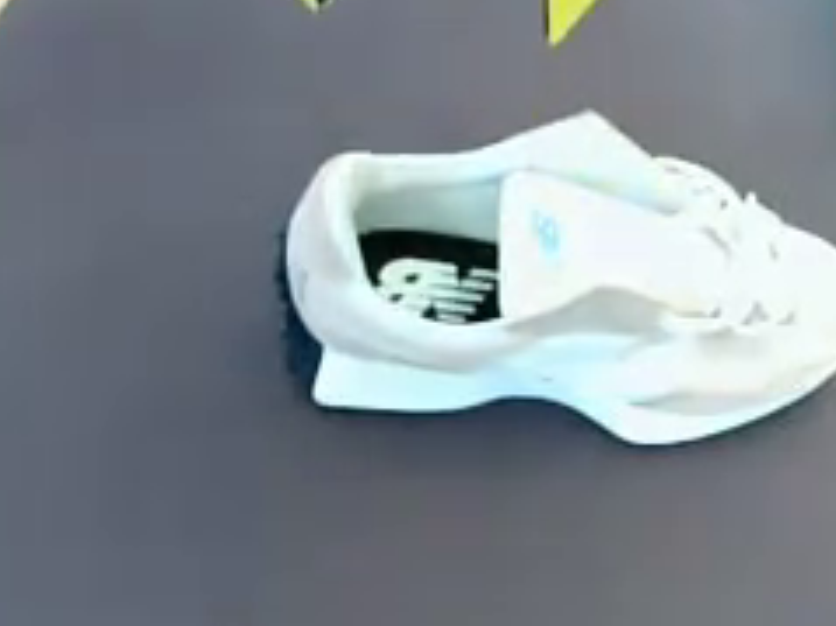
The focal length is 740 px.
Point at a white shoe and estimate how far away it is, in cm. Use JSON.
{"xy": [557, 264], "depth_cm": 28.1}
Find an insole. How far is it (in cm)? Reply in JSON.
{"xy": [438, 274], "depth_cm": 32.9}
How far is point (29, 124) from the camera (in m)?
0.361
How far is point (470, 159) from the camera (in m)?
0.301
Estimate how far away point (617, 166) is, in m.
0.300
